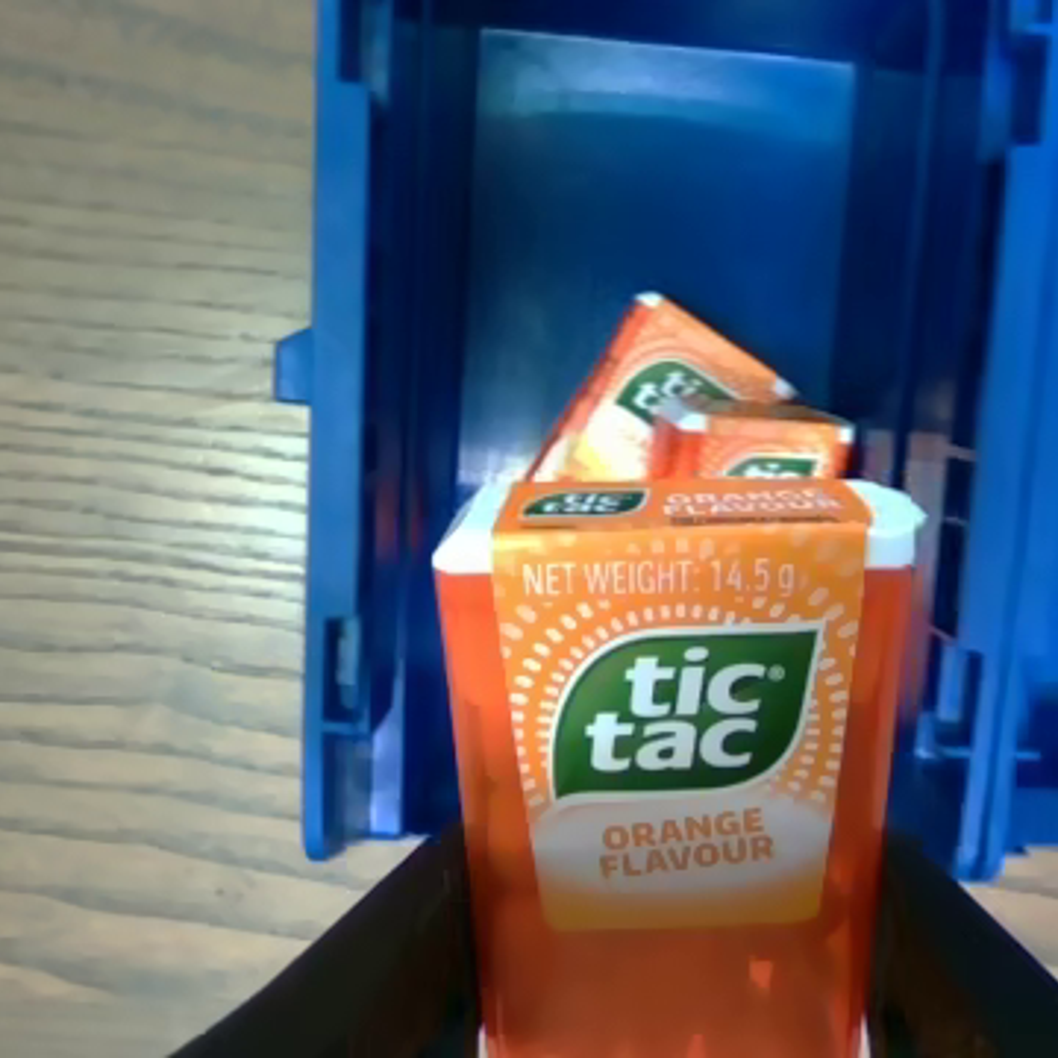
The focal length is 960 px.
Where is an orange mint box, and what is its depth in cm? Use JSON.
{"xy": [680, 612], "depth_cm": 7.3}
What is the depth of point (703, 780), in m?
0.077
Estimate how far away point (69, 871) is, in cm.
21.4
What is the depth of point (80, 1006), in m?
0.218
